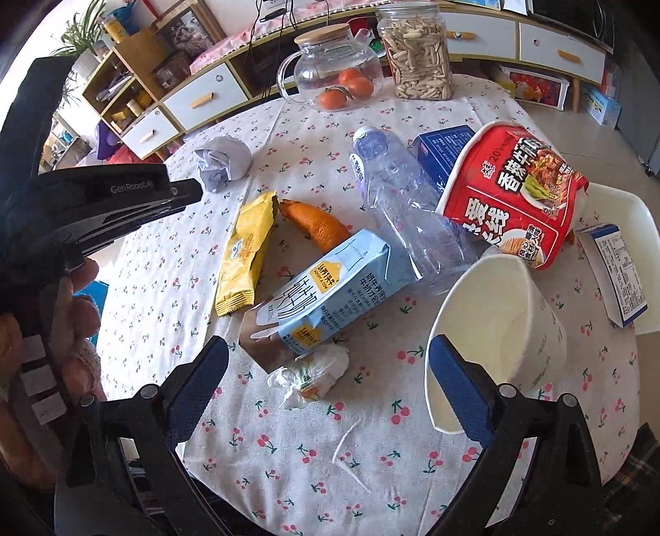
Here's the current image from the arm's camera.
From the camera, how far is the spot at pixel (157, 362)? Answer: Somewhere near 235mm.
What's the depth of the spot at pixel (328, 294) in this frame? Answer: Approximately 161mm.
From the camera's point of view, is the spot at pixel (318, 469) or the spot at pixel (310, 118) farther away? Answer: My answer is the spot at pixel (310, 118).
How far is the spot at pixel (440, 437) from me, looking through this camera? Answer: Maybe 134mm.
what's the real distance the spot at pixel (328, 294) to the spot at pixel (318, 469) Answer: Around 135mm, point to point.
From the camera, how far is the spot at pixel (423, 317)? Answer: I'd say 178mm.
